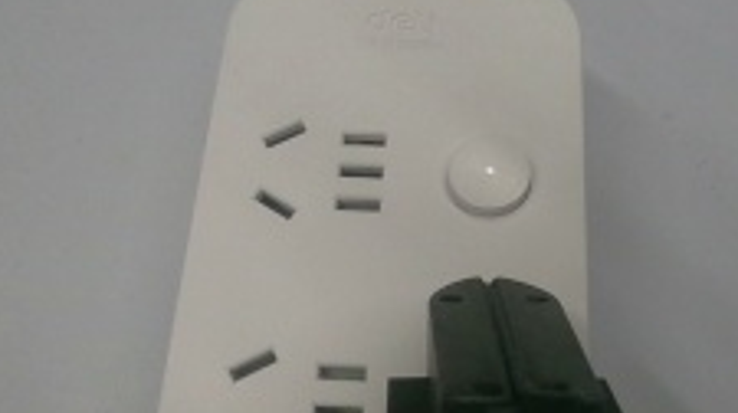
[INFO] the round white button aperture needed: 1.3 centimeters
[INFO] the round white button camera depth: 11.6 centimeters
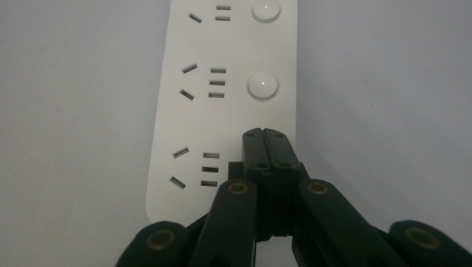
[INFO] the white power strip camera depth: 11.2 centimeters
